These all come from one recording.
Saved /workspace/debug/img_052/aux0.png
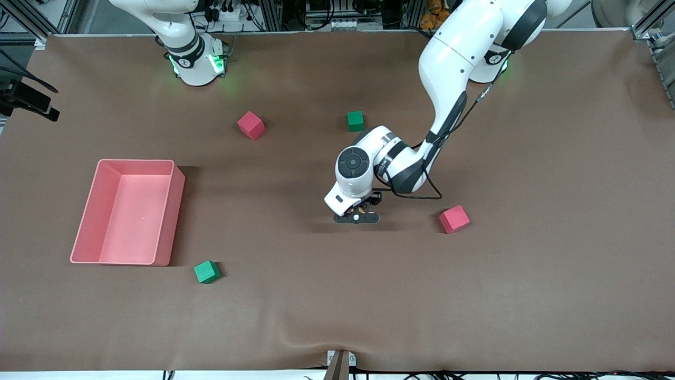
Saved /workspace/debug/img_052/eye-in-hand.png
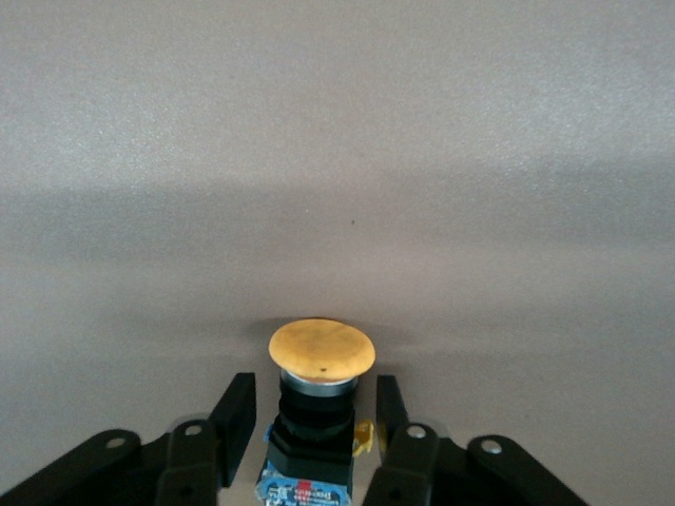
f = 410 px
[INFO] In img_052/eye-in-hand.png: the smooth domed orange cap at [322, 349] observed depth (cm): 14.7
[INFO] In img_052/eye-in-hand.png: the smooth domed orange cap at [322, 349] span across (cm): 3.8
